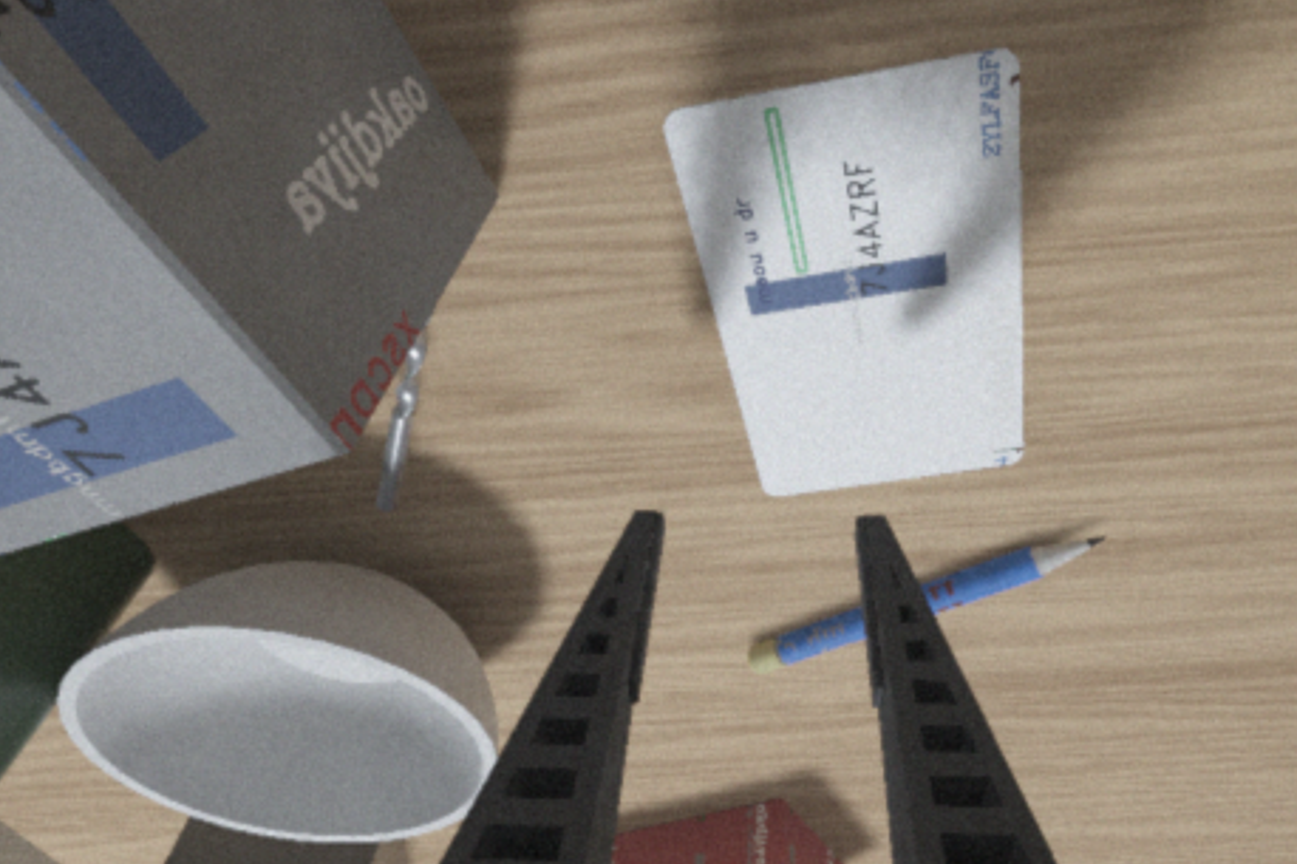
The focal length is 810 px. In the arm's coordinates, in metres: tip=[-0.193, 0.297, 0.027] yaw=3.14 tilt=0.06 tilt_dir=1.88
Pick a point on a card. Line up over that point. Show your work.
Card: pixel (865, 267)
Spot straight below the gripper: (760, 403)
Offset right in the picture ≈ 0.018 m
Offset up in the picture ≈ 0.031 m
Picture right, in the arm's axes = (cos(yaw), sin(yaw)) = (cos(3.14), sin(3.14)) = (-1.000, 0.002)
Picture up, in the arm's axes = (-sin(yaw), cos(yaw)) = (-0.002, -1.000)
Move = offset right × picture right + offset up × picture up = 0.018 × (-1.000, 0.002) + 0.031 × (-0.002, -1.000) = (-0.018, -0.031) m
Target = tip + move = (-0.193, 0.297) + (-0.018, -0.031) = (-0.211, 0.266) m
Length of the move = √((-0.018)² + (-0.031)²) = 0.036 m
Lined up before the move (within 0.02 m)? 0.036 ≥ 0.02, so no
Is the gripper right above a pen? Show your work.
Pen: pixel (938, 593)
Spot straight below the gripper: (760, 403)
Offset right in the picture ≈ 0.041 m
Offset up in the picture ≈ -0.053 m
Picture right, in the arm's axes = (cos(yaw), sin(yaw)) = (cos(3.14), sin(3.14)) = (-1.000, 0.002)
Picture up, in the arm's axes = (-sin(yaw), cos(yaw)) = (-0.002, -1.000)
Move = offset right × picture right + offset up × picture up = 0.041 × (-1.000, 0.002) + (-0.053) × (-0.002, -1.000) = (-0.041, 0.053) m
Target = tip + move = (-0.193, 0.297) + (-0.041, 0.053) = (-0.234, 0.350) m
Length of the move = √((-0.041)² + 0.053²) = 0.067 m
Lined up (within 0.02 m)? 0.067 ≥ 0.02, so no
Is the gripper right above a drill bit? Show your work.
Drill bit: pixel (400, 426)
Spot straight below the gripper: (760, 403)
Offset right in the picture ≈ -0.069 m
Offset up in the picture ≈ -0.003 m
Picture right, in the arm's axes = (cos(yaw), sin(yaw)) = (cos(3.14), sin(3.14)) = (-1.000, 0.002)
Picture up, in the arm's axes = (-sin(yaw), cos(yaw)) = (-0.002, -1.000)
Move = offset right × picture right + offset up × picture up = -0.069 × (-1.000, 0.002) + (-0.003) × (-0.002, -1.000) = (0.069, 0.003) m
Target = tip + move = (-0.193, 0.297) + (0.069, 0.003) = (-0.124, 0.300) m
Length of the move = √(0.069² + 0.003²) = 0.069 m
Lined up (within 0.02 m)? 0.069 ≥ 0.02, so no
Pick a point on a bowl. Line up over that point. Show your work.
Bowl: pixel (290, 706)
Spot straight below the gripper: (760, 403)
Offset right in the picture ≈ -0.116 m
Offset up in the picture ≈ -0.093 m
Picture right, in the arm's axes = (cos(yaw), sin(yaw)) = (cos(3.14), sin(3.14)) = (-1.000, 0.002)
Picture up, in the arm's axes = (-sin(yaw), cos(yaw)) = (-0.002, -1.000)
Move = offset right × picture right + offset up × picture up = -0.116 × (-1.000, 0.002) + (-0.093) × (-0.002, -1.000) = (0.116, 0.093) m
Target = tip + move = (-0.193, 0.297) + (0.116, 0.093) = (-0.077, 0.390) m
Length of the move = √(0.116² + 0.093²) = 0.149 m
Lined up before the move (within 0.02 m)? 0.149 ≥ 0.02, so no
